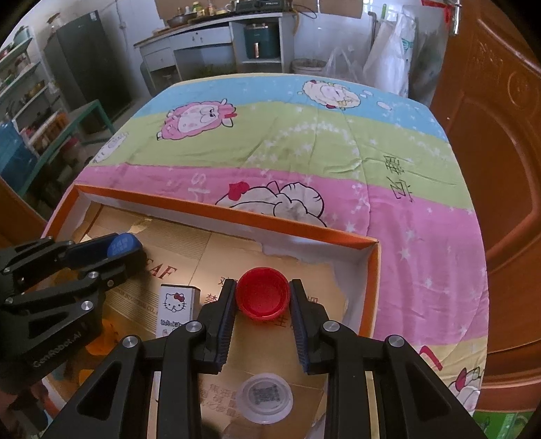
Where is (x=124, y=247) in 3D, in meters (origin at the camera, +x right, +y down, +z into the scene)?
(-0.108, 0.020, 0.131)

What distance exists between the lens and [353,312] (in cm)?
10.8

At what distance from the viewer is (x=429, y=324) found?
109 millimetres

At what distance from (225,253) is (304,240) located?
2.15 inches

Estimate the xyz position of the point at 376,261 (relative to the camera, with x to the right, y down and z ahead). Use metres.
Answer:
(0.057, 0.022, 0.104)

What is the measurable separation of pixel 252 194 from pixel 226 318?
112 mm

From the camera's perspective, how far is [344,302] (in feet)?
0.39

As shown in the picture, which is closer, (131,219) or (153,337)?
(153,337)

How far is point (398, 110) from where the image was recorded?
0.26 m

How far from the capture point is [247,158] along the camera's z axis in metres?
0.20

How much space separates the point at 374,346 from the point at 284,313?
63 mm

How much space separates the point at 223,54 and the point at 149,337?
1.89m

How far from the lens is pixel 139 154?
0.23 m

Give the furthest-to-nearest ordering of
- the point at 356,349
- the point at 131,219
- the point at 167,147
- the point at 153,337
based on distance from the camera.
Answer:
1. the point at 167,147
2. the point at 131,219
3. the point at 153,337
4. the point at 356,349

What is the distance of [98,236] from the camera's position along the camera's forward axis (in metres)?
0.16

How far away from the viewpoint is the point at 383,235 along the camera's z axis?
0.15 m

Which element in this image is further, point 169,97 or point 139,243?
point 169,97

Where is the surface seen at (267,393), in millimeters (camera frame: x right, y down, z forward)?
(-1, 97, 91)

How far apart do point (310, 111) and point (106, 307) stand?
0.984 ft

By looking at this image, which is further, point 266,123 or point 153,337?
point 266,123

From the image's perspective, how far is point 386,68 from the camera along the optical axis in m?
0.78

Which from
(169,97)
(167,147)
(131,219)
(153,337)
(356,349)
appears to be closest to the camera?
(356,349)
